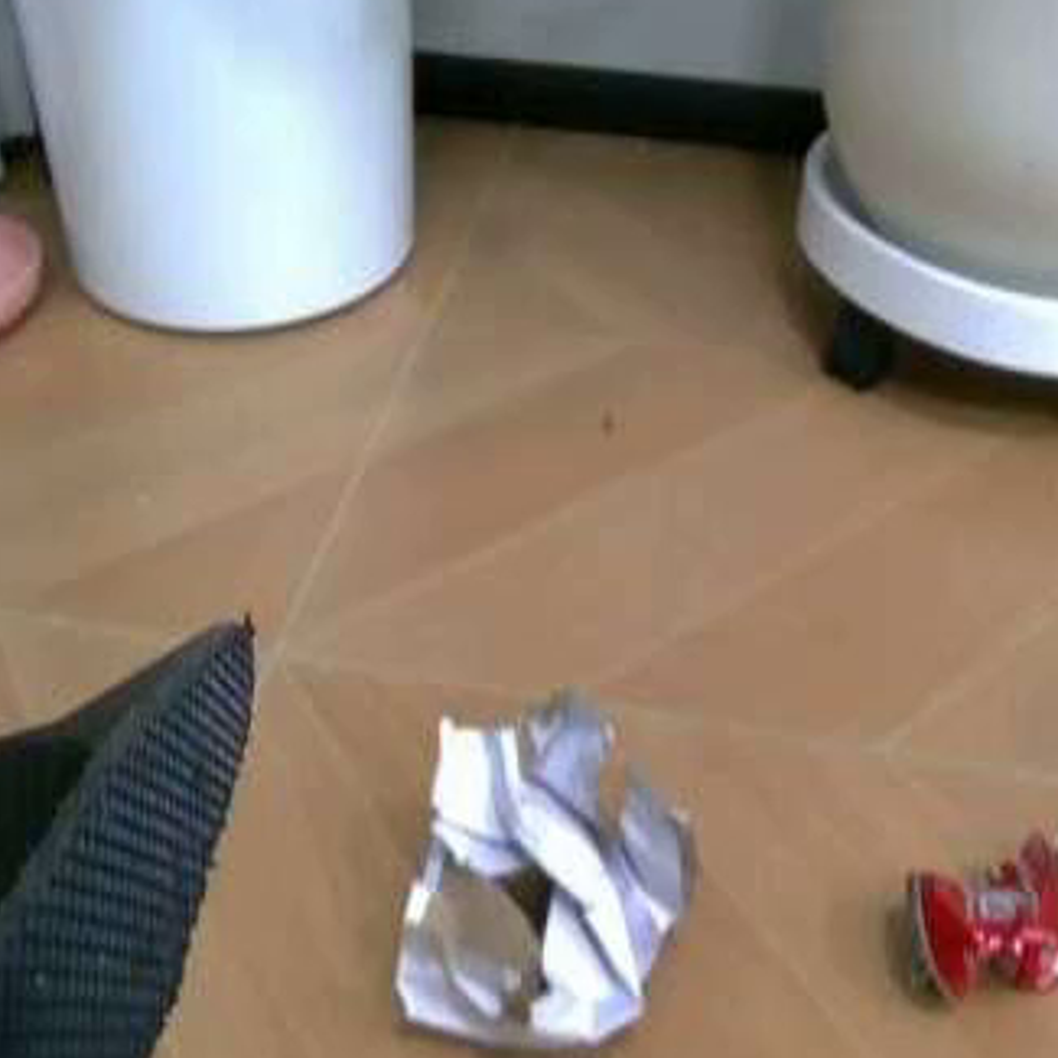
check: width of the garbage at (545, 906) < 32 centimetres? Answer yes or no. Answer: Yes.
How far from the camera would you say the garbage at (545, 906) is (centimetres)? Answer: 54.5 centimetres.
